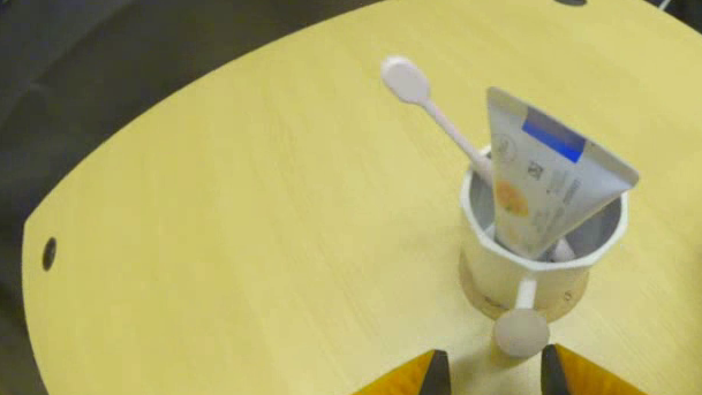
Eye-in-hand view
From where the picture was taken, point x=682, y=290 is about 21.4cm away.
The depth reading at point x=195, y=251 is 40.1cm.
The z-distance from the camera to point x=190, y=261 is 39.5cm.
